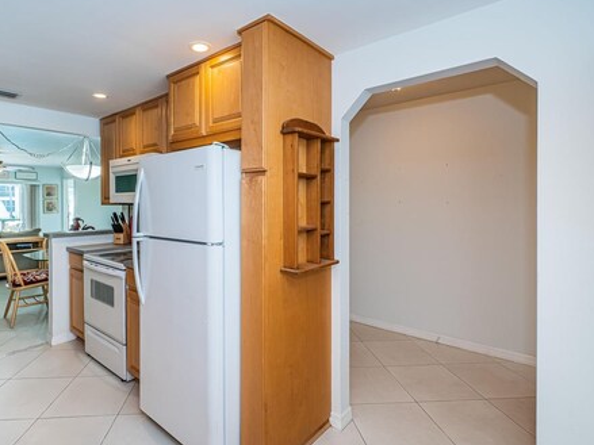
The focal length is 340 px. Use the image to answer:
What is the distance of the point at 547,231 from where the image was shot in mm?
1614

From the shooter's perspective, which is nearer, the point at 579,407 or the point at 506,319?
the point at 579,407

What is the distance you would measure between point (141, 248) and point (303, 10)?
5.04 ft

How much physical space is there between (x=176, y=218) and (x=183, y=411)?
3.37ft

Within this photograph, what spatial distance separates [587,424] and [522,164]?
2105mm

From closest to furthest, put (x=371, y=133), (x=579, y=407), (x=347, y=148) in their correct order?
(x=579, y=407) < (x=347, y=148) < (x=371, y=133)

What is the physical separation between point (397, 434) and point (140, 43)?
272 centimetres

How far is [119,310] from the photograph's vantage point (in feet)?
7.86

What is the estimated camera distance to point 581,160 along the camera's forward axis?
1538mm

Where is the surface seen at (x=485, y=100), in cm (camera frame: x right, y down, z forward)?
(159, -105, 319)

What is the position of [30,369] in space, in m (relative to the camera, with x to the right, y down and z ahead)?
(-2.15, 1.19, 2.51)

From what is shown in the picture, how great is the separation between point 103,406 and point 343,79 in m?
2.60

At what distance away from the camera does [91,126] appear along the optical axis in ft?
11.1

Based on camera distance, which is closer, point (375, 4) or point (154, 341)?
point (375, 4)

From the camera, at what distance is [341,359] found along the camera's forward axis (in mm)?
2167

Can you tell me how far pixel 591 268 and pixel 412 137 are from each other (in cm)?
228

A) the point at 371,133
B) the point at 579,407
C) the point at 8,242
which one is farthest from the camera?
the point at 8,242

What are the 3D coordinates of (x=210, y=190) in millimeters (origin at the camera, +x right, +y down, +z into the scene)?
(-425, -156, 1609)

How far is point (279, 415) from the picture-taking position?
1.73 metres

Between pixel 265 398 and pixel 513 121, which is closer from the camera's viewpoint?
pixel 265 398

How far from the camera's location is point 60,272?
302 cm

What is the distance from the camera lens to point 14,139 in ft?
15.4

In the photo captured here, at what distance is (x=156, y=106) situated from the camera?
2758mm
